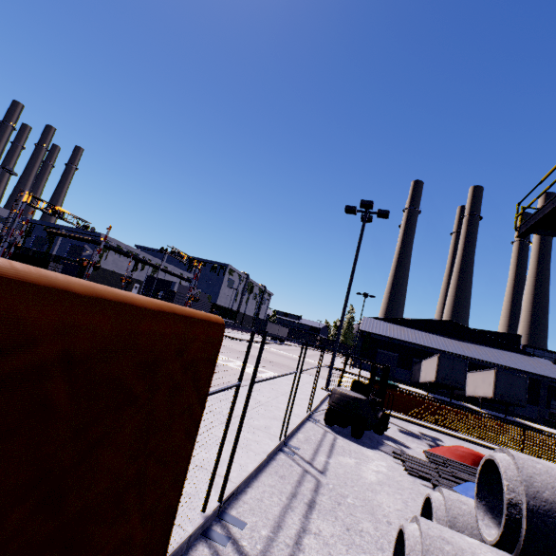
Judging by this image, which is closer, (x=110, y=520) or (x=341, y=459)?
(x=110, y=520)

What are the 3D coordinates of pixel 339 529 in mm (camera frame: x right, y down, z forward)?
(823, 3406, 4151)

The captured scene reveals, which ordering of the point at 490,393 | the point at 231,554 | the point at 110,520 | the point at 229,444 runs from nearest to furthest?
the point at 110,520 < the point at 231,554 < the point at 229,444 < the point at 490,393

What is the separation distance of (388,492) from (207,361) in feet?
17.8

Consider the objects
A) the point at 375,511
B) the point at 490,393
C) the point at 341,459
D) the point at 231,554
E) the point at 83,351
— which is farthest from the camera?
the point at 490,393

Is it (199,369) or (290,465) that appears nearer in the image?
(199,369)

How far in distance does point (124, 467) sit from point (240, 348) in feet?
90.6

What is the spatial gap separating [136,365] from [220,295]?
7962cm

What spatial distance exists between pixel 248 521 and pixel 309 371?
2223 cm

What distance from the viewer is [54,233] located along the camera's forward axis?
56.4m

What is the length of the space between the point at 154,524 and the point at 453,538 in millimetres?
2630

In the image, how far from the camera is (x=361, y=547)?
391 cm

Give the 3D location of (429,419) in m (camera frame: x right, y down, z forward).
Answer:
(7.00, 6.59, 14.20)

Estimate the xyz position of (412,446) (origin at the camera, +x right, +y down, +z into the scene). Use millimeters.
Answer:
(4222, 5319, 9667)

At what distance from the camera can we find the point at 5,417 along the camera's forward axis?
1.02m

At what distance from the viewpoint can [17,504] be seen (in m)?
1.13

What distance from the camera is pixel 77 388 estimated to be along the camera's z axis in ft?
4.17

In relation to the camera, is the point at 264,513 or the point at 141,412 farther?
the point at 264,513

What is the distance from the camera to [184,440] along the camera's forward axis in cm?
228

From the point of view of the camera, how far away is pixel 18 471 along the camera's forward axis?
1.10 metres

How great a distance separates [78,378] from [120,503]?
933mm

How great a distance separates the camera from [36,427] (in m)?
1.13

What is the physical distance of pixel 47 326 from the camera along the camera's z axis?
1091 mm
